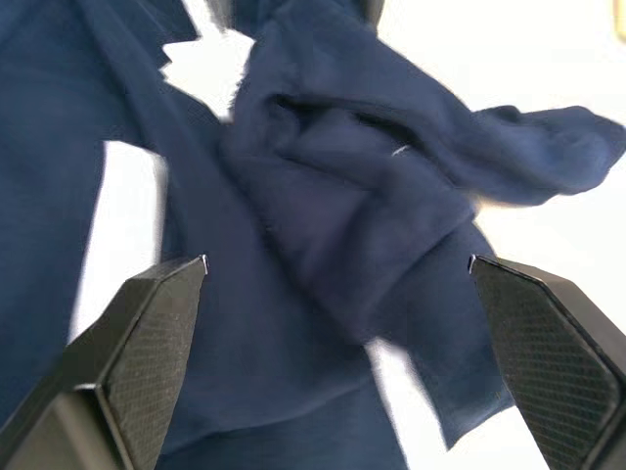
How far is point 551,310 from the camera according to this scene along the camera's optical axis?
6.9 centimetres

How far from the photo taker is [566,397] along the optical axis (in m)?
0.07

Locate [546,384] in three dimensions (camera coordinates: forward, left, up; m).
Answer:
(0.072, -0.045, -0.028)

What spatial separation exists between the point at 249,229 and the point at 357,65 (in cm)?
8.8

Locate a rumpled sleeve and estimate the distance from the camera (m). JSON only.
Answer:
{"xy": [390, 185], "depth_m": 0.145}

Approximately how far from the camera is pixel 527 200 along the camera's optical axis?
211 mm

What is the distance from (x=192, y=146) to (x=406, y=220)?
0.304 ft

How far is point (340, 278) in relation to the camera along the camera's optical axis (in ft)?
0.45

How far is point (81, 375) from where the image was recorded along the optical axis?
2.18 inches

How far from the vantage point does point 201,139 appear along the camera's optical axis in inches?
6.72

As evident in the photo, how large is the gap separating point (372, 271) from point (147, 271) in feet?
0.25

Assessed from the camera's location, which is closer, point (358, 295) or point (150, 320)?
point (150, 320)

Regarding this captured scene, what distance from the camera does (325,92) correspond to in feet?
0.54

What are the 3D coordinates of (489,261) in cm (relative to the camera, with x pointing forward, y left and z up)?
(9.5, -4.5, -0.7)

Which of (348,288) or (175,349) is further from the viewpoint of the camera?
(348,288)

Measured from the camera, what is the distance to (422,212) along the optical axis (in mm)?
137

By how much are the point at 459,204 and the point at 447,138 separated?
54mm
